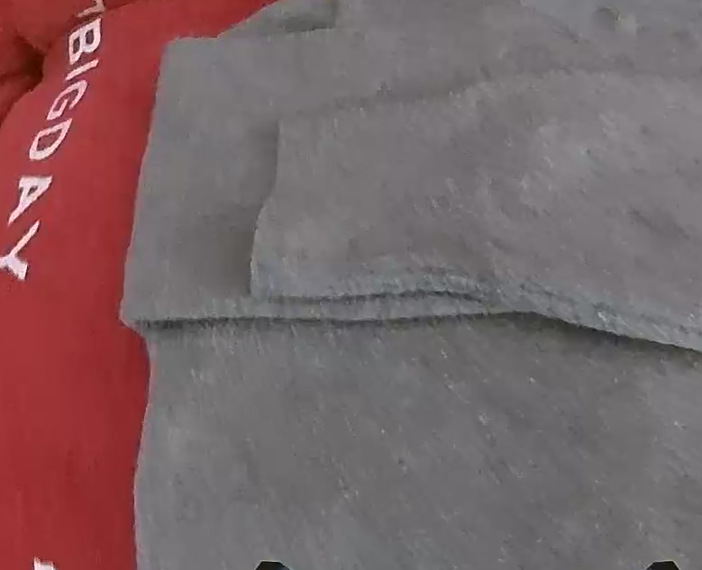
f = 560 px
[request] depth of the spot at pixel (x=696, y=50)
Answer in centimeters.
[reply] About 21.5 centimeters from the camera.
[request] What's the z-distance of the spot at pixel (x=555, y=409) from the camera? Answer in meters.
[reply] 0.164 meters from the camera.
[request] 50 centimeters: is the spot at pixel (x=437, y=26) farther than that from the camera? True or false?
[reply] False.
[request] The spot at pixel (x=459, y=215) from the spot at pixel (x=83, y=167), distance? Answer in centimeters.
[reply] Around 20.8 centimeters.
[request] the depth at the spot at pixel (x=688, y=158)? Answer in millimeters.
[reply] Looks like 190 millimeters.
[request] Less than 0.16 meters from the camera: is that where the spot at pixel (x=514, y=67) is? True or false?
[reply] False.
